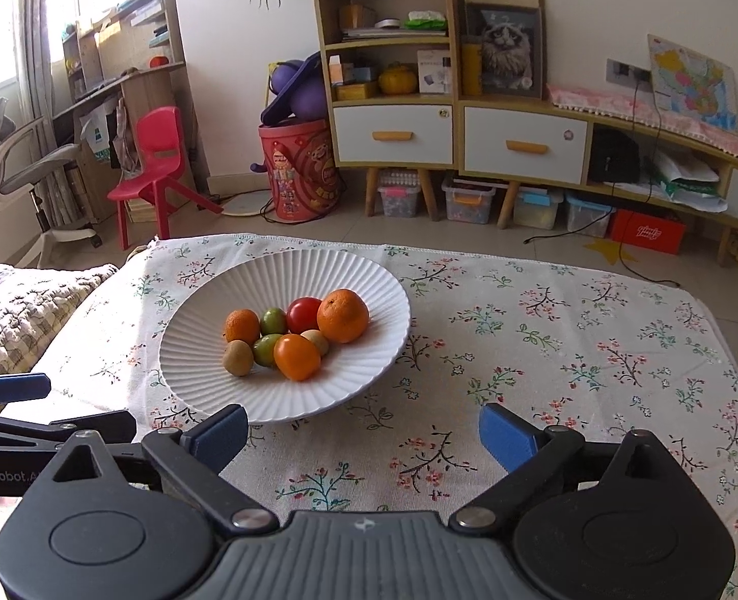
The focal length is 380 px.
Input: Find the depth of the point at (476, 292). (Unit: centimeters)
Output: about 38.0 centimeters
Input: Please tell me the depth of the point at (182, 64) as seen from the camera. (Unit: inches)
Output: about 51.8 inches
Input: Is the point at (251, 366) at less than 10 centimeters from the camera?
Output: no
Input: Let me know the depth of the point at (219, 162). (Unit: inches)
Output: about 62.7 inches
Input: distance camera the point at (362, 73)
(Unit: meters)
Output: about 1.052 meters
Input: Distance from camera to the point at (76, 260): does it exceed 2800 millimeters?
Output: no
